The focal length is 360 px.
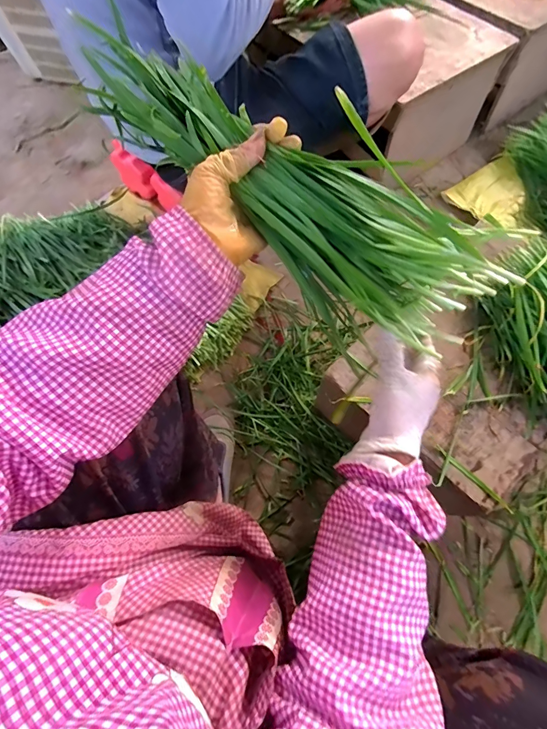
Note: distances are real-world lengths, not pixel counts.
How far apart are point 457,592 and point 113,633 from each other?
2.013ft

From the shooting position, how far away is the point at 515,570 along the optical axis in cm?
63.1

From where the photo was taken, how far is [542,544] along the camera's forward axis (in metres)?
0.636

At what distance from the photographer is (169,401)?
1.261 feet

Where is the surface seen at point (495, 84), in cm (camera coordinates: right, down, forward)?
(56.5, -71.0, 91.8)

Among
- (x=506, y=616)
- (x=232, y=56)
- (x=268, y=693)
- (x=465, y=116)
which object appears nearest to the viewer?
(x=268, y=693)

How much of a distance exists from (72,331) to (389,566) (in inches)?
11.79

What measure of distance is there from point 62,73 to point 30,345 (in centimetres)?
155.0

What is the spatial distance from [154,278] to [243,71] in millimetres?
577

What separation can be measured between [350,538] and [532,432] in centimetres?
37.0

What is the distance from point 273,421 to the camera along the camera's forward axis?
29.10 inches

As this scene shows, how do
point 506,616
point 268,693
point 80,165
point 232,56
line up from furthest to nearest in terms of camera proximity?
point 80,165
point 506,616
point 232,56
point 268,693

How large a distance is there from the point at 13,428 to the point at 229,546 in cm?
24.1

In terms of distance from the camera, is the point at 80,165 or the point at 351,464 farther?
the point at 80,165

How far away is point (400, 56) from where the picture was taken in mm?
563

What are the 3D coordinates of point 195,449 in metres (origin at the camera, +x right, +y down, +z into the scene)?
(-0.101, 0.110, 0.473)

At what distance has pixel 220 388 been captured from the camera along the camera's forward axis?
2.554ft

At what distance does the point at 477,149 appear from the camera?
3.351ft

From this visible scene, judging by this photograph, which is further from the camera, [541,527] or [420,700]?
[541,527]

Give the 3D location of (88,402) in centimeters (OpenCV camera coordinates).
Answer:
(-14.6, 3.0, 29.0)

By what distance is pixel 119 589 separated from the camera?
316 mm

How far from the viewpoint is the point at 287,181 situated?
30.3 centimetres

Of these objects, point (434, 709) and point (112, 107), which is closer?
point (434, 709)
